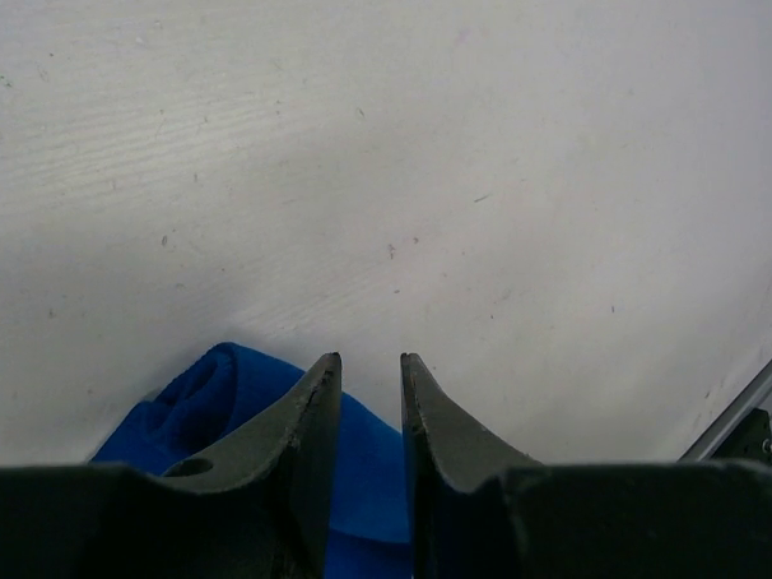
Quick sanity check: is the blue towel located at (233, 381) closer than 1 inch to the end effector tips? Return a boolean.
false
